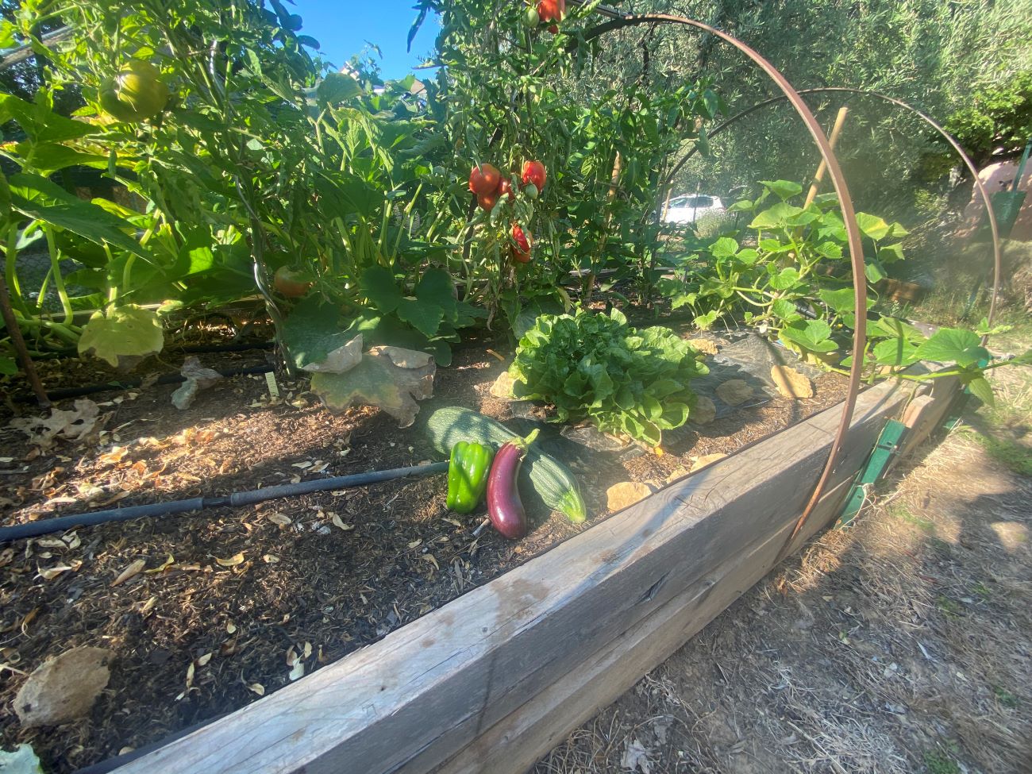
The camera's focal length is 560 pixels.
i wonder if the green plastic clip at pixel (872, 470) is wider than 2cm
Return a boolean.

True

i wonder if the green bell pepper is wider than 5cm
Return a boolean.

True

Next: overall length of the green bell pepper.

About 11.5cm.

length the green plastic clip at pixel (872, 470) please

Best guess, 26.6cm.

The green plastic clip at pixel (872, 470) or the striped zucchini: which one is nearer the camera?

The striped zucchini sits closer.

